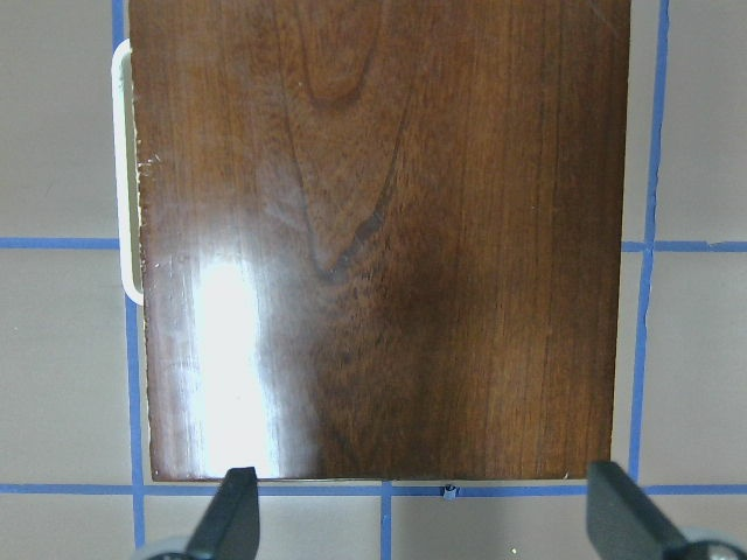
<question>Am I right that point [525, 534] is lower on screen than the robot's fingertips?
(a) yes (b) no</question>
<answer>(a) yes</answer>
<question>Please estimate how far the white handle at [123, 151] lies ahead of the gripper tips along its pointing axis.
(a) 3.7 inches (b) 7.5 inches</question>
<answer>(b) 7.5 inches</answer>
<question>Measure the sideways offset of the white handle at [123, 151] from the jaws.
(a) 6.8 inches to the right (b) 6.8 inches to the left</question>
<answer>(b) 6.8 inches to the left</answer>
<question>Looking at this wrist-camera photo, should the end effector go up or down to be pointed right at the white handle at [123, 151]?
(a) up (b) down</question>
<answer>(a) up</answer>
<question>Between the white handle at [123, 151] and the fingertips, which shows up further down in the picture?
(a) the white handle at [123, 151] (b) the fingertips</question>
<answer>(b) the fingertips</answer>
